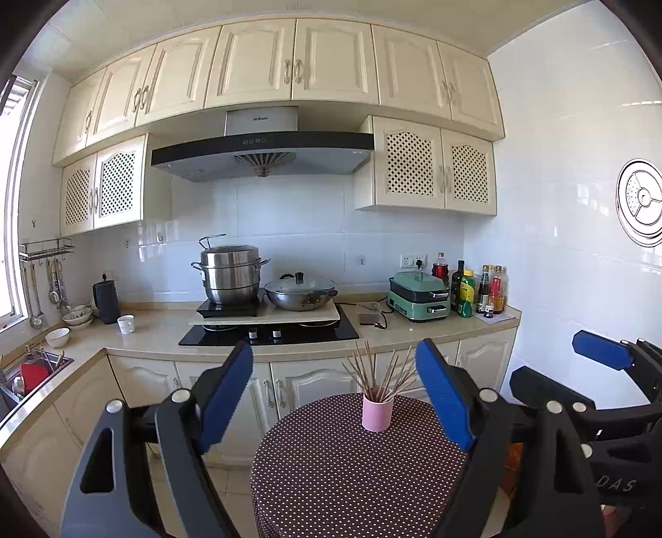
<question>Tell me which of the round table at pixel (331, 475) and the spot at pixel (305, 305) sits nearer to the lens.</question>
<answer>The round table at pixel (331, 475), I think.</answer>
<question>what's the gap in depth from the spot at pixel (188, 155) to the spot at pixel (503, 357)</question>
<answer>It's 12.6 inches farther away.</answer>
<question>How far does the camera sit from the spot at pixel (302, 479)?</question>
<answer>17.1 inches, roughly.</answer>
<question>What's the depth to the spot at pixel (231, 324)?</question>
<answer>Looks like 42.2 inches.</answer>
